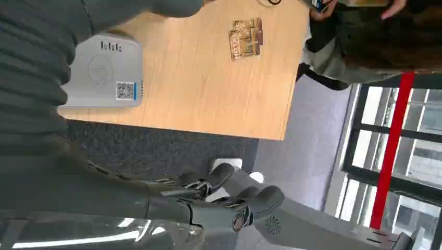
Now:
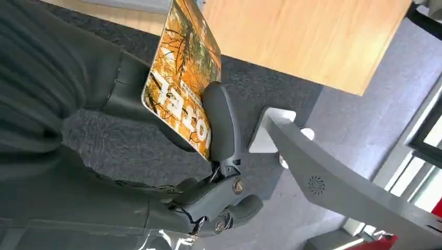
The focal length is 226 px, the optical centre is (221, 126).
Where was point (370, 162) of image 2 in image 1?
[317, 192]
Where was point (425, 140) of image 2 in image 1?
[353, 164]
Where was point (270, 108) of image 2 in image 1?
[218, 159]
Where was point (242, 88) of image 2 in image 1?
[188, 145]
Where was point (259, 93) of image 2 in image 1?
[205, 147]
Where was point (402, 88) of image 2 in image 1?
[323, 124]
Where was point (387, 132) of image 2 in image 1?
[323, 162]
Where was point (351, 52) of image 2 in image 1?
[265, 109]
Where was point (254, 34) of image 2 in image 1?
[186, 109]
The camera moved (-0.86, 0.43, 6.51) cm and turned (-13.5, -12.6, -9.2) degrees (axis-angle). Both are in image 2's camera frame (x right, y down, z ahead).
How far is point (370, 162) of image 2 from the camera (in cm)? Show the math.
In image 1: (317, 192)
Lens distortion: small
Without the rotation = (317, 192) rotated by (13.5, 12.6, 9.2) degrees = (367, 161)
Shift in x = 367 - 370 = -3 px, too small to triangulate
Depth ≈ 273.0 cm
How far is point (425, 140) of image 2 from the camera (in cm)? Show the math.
In image 1: (353, 164)
Lens distortion: small
Without the rotation = (353, 164) rotated by (13.5, 12.6, 9.2) degrees = (421, 140)
Shift in x = 421 - 425 = -4 px, too small to triangulate
Depth ≈ 283.9 cm
